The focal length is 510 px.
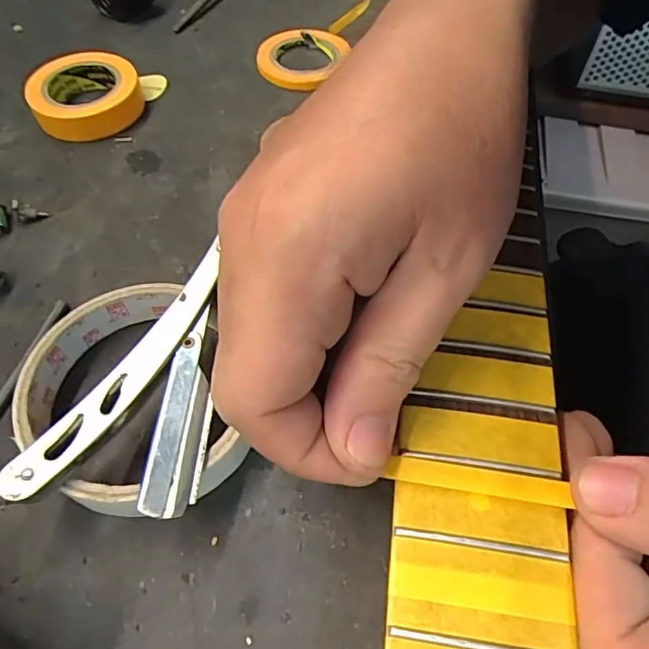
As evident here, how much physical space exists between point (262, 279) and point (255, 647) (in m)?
0.110

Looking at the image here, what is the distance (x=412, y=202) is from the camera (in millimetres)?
125

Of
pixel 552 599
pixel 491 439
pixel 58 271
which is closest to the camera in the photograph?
pixel 552 599

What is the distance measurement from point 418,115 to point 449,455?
0.097 m

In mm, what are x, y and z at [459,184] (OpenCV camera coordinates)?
(34, -35, 130)

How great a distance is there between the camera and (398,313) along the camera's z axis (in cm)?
13.9

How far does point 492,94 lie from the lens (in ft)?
0.447

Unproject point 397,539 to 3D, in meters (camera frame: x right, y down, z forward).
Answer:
(0.020, 0.060, 0.143)

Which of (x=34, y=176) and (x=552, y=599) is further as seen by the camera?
(x=34, y=176)

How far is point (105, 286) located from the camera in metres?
0.226

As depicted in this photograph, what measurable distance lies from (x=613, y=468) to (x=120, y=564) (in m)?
0.152

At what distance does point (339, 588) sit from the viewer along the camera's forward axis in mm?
160

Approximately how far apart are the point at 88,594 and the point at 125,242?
0.149 metres

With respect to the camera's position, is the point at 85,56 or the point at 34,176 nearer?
the point at 34,176

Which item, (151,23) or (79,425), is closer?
(79,425)

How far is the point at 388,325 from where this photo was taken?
140 mm

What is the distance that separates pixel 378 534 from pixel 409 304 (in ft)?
0.265

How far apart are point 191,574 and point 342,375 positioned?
83 millimetres

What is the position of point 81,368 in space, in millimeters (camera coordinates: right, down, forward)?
(-97, 17, 204)

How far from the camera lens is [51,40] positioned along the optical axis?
360mm

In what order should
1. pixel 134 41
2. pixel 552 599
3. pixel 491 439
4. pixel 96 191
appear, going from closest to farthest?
pixel 552 599, pixel 491 439, pixel 96 191, pixel 134 41

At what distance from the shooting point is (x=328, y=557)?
165 mm

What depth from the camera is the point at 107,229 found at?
24.5 centimetres
